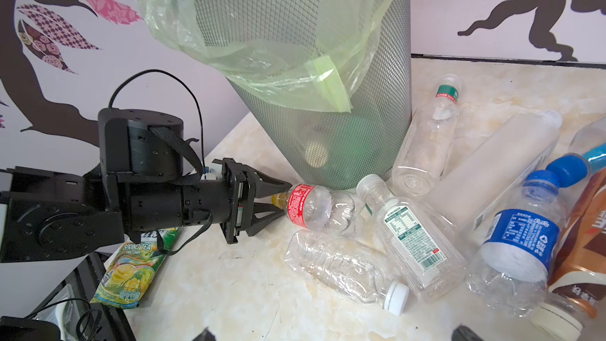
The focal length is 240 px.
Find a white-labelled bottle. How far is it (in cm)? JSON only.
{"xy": [430, 261], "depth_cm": 23.9}
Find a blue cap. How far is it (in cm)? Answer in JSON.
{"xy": [569, 167], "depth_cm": 26.3}
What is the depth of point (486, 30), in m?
0.45
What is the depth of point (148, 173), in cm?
25.3
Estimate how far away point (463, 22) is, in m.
0.46
